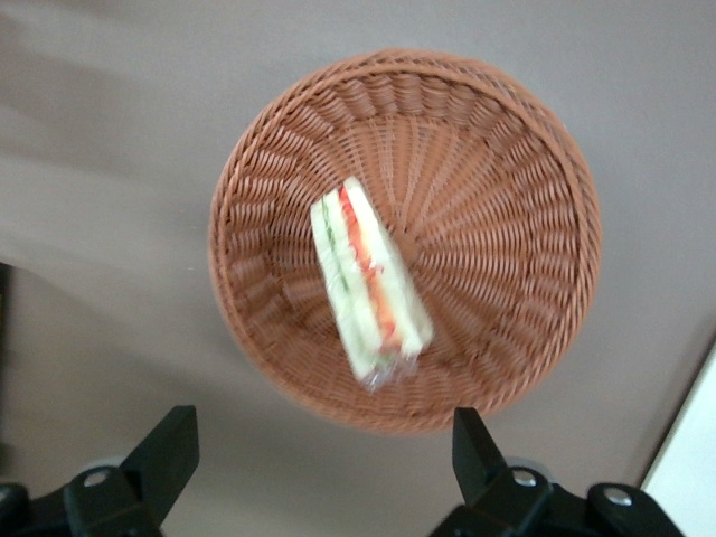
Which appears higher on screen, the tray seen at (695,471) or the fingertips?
The fingertips.

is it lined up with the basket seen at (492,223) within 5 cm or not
No.

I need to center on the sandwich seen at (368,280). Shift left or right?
right

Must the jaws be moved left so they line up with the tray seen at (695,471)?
No.

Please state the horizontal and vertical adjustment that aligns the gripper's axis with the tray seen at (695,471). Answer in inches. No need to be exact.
13 to the right; 7 down

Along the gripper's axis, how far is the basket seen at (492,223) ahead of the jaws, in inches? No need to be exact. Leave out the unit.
8

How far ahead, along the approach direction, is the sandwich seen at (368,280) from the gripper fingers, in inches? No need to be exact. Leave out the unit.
5

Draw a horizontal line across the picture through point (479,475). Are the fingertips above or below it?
Above.

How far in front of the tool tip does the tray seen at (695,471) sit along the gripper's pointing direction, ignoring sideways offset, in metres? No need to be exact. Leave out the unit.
0.22

